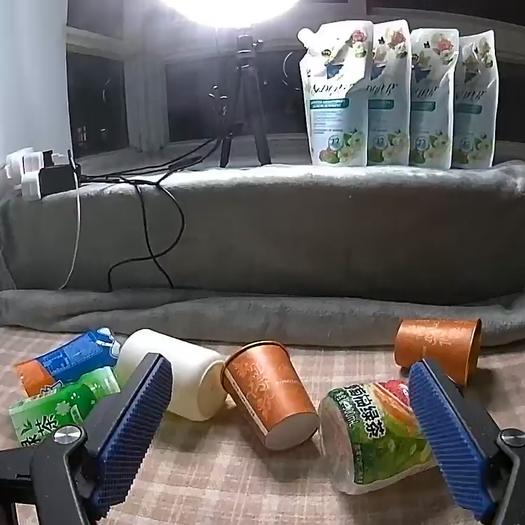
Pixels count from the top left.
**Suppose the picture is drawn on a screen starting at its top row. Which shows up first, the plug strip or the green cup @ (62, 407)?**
The plug strip

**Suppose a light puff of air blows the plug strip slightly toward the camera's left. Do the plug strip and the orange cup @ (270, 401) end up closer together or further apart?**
Further apart

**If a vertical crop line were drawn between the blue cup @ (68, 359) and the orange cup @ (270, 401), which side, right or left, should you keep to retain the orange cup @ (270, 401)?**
Right

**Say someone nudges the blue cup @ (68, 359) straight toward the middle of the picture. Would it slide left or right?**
Right

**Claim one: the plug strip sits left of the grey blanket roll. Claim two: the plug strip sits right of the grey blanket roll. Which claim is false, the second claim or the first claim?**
The second claim

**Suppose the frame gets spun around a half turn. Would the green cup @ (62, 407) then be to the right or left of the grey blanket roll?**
Right

